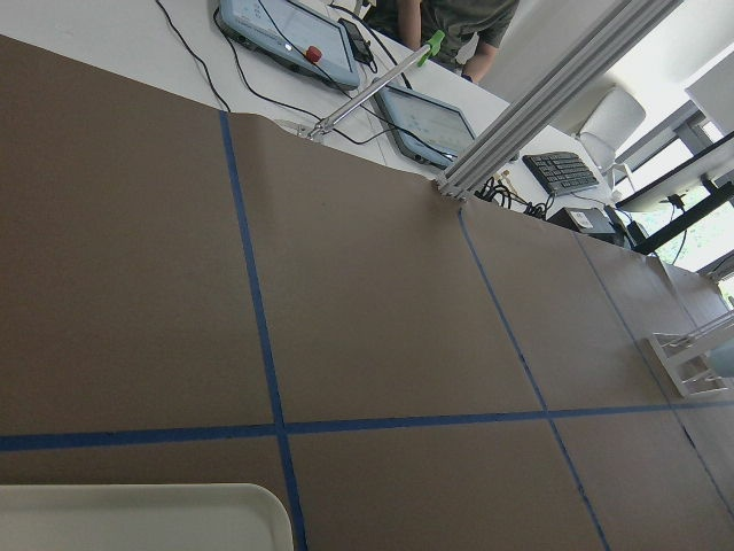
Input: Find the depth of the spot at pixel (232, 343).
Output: That's 47.0 centimeters.
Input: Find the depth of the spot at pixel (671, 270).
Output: That's 142.2 centimeters.
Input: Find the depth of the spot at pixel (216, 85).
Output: That's 84.6 centimeters.
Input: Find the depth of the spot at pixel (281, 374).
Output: That's 48.2 centimeters.
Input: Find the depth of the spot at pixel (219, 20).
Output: That's 93.4 centimeters.
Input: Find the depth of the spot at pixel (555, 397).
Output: That's 73.2 centimeters.
